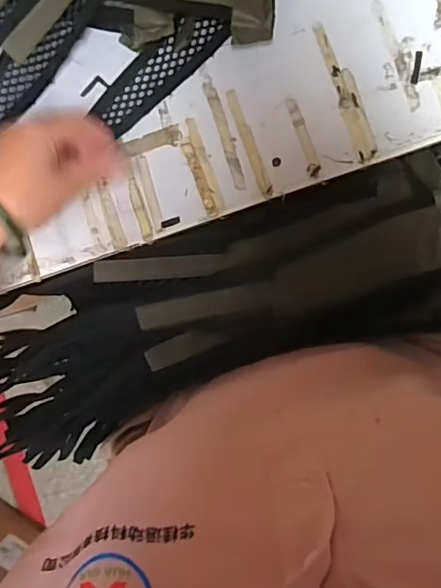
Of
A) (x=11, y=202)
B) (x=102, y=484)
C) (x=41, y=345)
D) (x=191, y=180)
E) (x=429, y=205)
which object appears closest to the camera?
(x=102, y=484)

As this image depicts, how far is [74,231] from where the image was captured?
504 mm

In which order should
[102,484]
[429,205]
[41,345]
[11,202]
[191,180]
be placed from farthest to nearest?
[41,345], [191,180], [429,205], [11,202], [102,484]

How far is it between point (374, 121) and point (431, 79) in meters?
0.06

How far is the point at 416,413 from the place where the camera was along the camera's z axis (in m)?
0.31

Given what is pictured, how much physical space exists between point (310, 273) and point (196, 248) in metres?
0.12

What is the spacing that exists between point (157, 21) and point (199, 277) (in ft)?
0.73

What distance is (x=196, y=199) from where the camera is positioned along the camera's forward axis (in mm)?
483

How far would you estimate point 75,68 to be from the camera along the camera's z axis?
0.48 meters

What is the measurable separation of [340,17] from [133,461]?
392mm

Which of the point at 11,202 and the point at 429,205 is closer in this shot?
the point at 11,202

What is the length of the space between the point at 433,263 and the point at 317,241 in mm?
95

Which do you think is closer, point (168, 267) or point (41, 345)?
point (168, 267)

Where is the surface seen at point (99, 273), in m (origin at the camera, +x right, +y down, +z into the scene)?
(-0.117, -0.020, 0.516)

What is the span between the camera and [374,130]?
458 millimetres

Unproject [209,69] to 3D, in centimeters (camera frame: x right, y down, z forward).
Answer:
(-1.0, -20.2, 47.1)

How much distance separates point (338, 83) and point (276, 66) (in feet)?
0.18

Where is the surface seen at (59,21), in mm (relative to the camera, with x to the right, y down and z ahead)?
(-141, -240, 460)

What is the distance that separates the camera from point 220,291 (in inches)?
17.99

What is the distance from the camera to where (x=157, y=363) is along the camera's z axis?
19.24 inches

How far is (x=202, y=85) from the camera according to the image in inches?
18.64

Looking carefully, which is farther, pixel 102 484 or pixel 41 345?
pixel 41 345

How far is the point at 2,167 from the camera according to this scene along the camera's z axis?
1.170 feet
